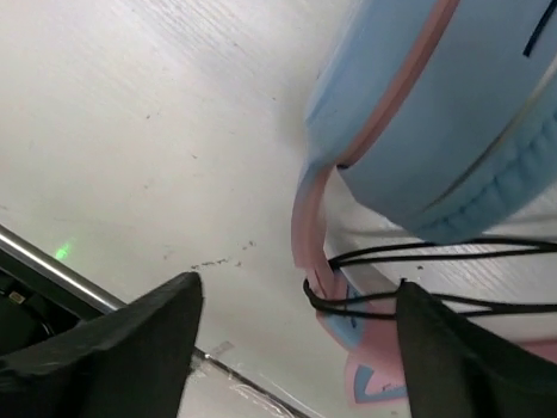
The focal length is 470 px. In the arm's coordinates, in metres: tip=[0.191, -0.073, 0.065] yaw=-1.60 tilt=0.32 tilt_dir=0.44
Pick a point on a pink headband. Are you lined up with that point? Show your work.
Pink headband: pixel (313, 226)
Going straight down, the gripper lands at: (308, 246)
Error right in the picture ~ 0.002 m
Error up in the picture ~ 0.009 m
Picture right, in the arm's axes = (cos(yaw), sin(yaw)) = (cos(-1.60), sin(-1.60)) = (-0.029, -1.000)
Picture up, in the arm's axes = (-sin(yaw), cos(yaw)) = (1.000, -0.029)
Move = error right * picture right + error up * picture up = 0.002 * (-0.029, -1.000) + 0.009 * (1.000, -0.029) = (0.009, -0.002) m
Goal = tip + move = (0.191, -0.073) + (0.009, -0.002) = (0.200, -0.075) m
Length of the move = sqrt(0.009**2 + (-0.002)**2) = 0.009 m
Lined up (within 0.02 m)? 0.009 < 0.02, so yes
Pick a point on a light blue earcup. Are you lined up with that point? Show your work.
Light blue earcup: pixel (470, 78)
Going straight down, the gripper lands at: (308, 246)
Error right in the picture ~ 0.039 m
Error up in the picture ~ 0.072 m
Picture right, in the arm's axes = (cos(yaw), sin(yaw)) = (cos(-1.60), sin(-1.60)) = (-0.029, -1.000)
Picture up, in the arm's axes = (-sin(yaw), cos(yaw)) = (1.000, -0.029)
Move = error right * picture right + error up * picture up = 0.039 * (-0.029, -1.000) + 0.072 * (1.000, -0.029) = (0.071, -0.041) m
Goal = tip + move = (0.191, -0.073) + (0.071, -0.041) = (0.262, -0.114) m
Length of the move = sqrt(0.071**2 + (-0.041)**2) = 0.082 m
Lined up (within 0.02 m)? 0.082 >= 0.02, so no
